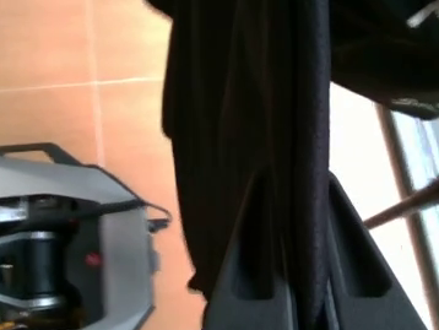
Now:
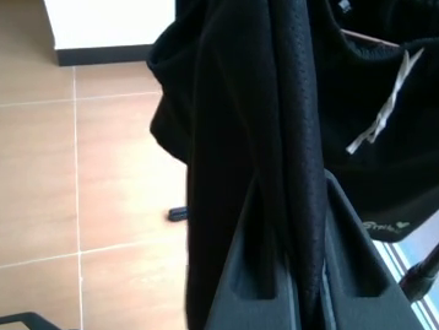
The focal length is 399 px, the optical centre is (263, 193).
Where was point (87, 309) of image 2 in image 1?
[104, 143]
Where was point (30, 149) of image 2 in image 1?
out of view
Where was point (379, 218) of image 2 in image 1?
[423, 97]
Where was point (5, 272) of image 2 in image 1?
[20, 96]
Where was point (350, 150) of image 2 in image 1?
[412, 22]
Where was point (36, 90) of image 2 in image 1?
out of view
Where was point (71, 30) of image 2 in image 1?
out of view
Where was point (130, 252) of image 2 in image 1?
[146, 87]
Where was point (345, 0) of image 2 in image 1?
out of view
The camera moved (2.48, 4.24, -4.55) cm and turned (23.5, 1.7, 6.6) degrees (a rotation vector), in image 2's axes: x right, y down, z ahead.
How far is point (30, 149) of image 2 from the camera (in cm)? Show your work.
Same point in image 1: out of view, so can't triangulate
Estimated depth ~ 158.5 cm
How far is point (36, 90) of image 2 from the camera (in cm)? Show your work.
Same point in image 1: out of view, so can't triangulate
Estimated depth ~ 180.2 cm
